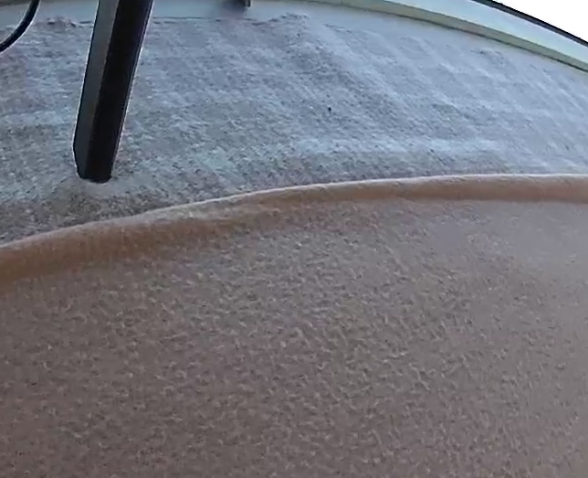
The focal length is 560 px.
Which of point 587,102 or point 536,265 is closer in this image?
point 536,265

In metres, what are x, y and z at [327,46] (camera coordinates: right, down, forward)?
(0.025, -0.119, 0.333)

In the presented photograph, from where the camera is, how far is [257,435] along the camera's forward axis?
145mm

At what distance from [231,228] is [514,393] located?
4.71 inches

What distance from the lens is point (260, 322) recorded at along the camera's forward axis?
0.171 metres

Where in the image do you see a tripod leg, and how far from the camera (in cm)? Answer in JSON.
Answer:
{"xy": [112, 20], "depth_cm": 17.5}

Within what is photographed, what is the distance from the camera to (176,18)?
11.68 inches

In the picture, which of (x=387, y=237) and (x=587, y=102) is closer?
(x=387, y=237)

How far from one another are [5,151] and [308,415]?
141 millimetres

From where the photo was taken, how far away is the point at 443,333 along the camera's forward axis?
20.0 cm

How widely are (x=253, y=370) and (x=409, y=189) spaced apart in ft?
0.412

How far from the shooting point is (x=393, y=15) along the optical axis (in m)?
0.426

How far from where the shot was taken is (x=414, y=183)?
0.249 metres

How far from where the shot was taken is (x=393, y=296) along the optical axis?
7.92 inches

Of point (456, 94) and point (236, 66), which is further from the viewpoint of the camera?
point (456, 94)

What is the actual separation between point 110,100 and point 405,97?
193 mm

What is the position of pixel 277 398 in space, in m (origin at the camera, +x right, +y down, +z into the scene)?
(-0.004, 0.045, 0.156)

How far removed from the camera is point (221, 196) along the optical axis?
205mm
